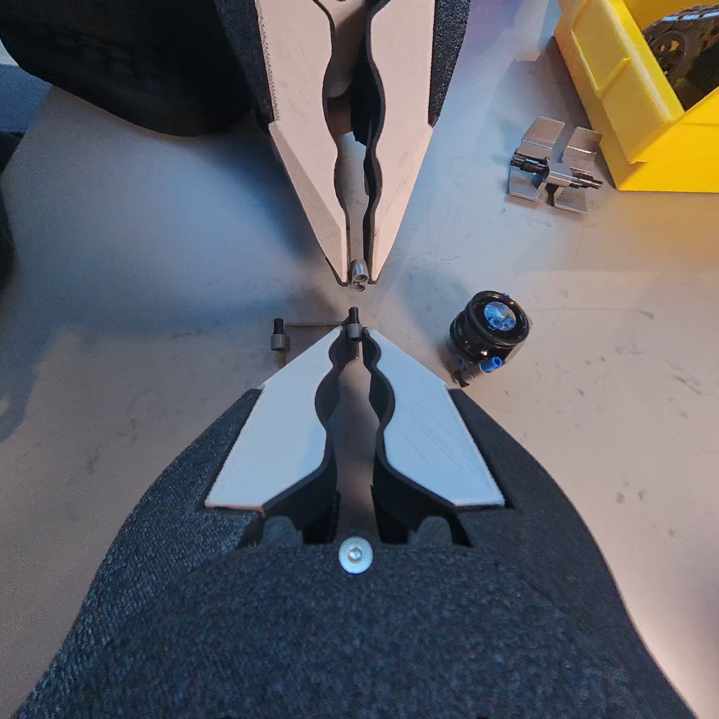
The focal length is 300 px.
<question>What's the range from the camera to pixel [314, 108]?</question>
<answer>112 millimeters.</answer>
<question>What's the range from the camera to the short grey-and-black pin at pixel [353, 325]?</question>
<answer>144 millimeters.</answer>
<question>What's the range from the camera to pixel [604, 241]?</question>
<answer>206 millimeters.</answer>
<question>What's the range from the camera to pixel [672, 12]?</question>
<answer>267 millimeters.</answer>
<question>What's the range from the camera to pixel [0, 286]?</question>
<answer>160 millimeters.</answer>
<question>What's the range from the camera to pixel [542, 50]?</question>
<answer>269 millimeters.</answer>
